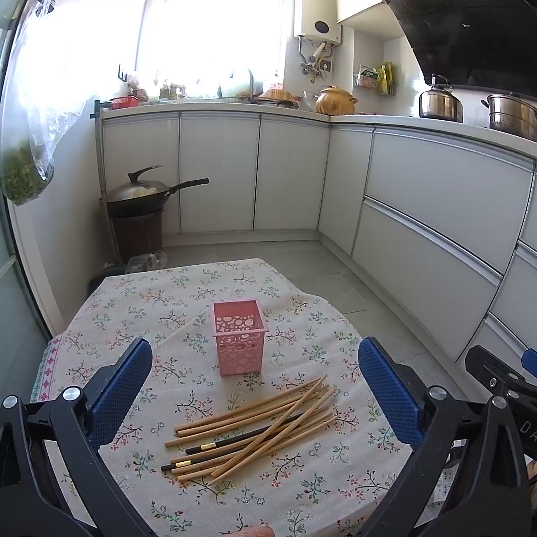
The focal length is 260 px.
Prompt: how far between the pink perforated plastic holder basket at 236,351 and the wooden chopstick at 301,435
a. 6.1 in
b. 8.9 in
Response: a

